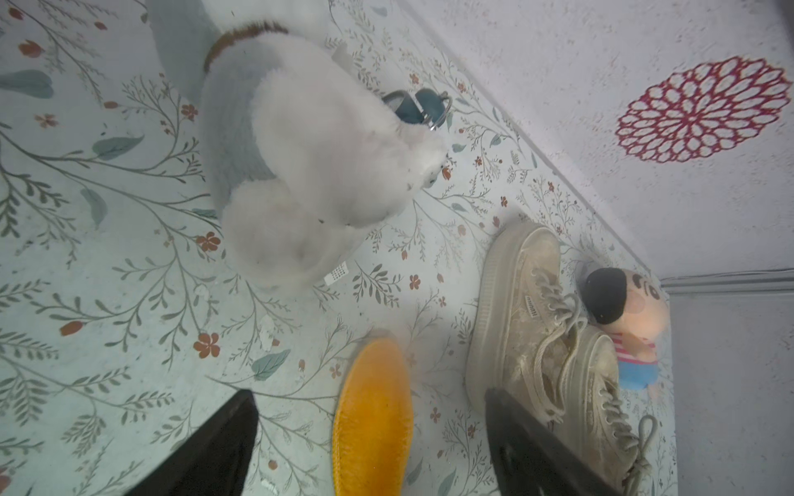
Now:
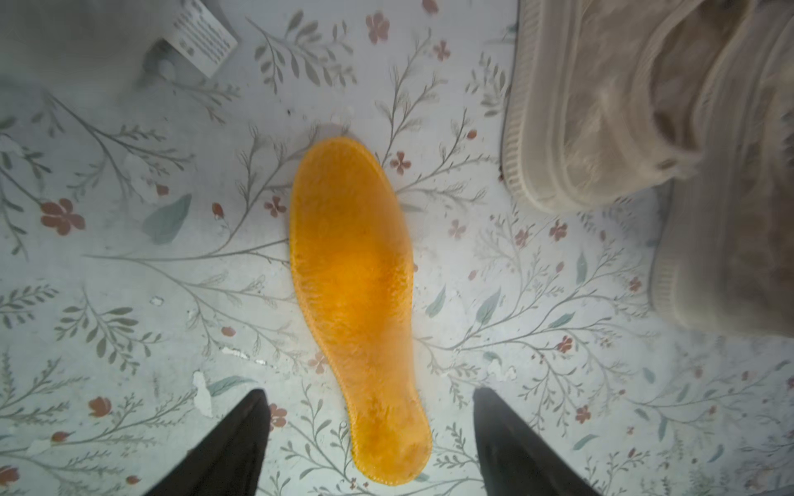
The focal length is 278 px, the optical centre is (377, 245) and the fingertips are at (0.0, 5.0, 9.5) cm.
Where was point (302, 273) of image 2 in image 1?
[342, 427]
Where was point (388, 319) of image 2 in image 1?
[386, 480]
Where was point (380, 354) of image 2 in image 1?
out of view
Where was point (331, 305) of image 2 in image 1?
[354, 457]
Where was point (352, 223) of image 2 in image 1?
[381, 397]
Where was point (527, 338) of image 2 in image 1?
out of view
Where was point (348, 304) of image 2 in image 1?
[364, 460]
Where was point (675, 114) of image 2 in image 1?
[552, 379]
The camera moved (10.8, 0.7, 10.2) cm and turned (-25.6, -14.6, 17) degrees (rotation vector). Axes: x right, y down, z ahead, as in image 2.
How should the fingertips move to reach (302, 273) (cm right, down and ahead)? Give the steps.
In image 1: (342, 427)
Lens distortion: small
With the camera's turn undone = (342, 427) rotated by (25.6, 14.6, -17) degrees = (444, 277)
Disparity in x = 444 - 302 = 142 px
Pixels from centre = 444 - 377 = 67 px
Depth = (focal length * move right - pixels from centre * move ahead) / disparity = (278 * 10.8 - 67 * 10.2) / 142 = (3002.4 - 683.4) / 142 = 2319 / 142 = 16.3 cm
Right of the camera = (x - centre x) * depth / focal length = (302 - 377) * 16.3 / 278 = -4.4 cm
Down from the camera = (y - centre y) * depth / focal length = (273 - 245) * 16.3 / 278 = 1.6 cm
Offset = (right, down, depth) - fingertips = (-4.4, 1.6, 16.3) - (0.0, 5.0, 9.5) = (-4.4, -3.4, 6.8) cm
Between the fingers? no
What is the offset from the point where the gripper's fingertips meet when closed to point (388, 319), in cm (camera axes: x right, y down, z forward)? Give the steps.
In image 1: (386, 480)
Lens distortion: small
With the camera's turn undone = (386, 480) rotated by (25.6, 14.6, -17) degrees = (492, 306)
Disparity in x = 492 - 388 = 104 px
Pixels from centre = 492 - 377 = 115 px
Depth = (focal length * move right - pixels from centre * move ahead) / disparity = (278 * 10.8 - 115 * 10.2) / 104 = (3002.4 - 1173) / 104 = 1829.4 / 104 = 17.6 cm
Right of the camera ≈ 0.7 cm
Down from the camera ≈ 4.4 cm
Offset = (right, down, depth) - fingertips = (0.7, 4.4, 17.6) - (0.0, 5.0, 9.5) = (0.7, -0.6, 8.1) cm
Between the fingers? no
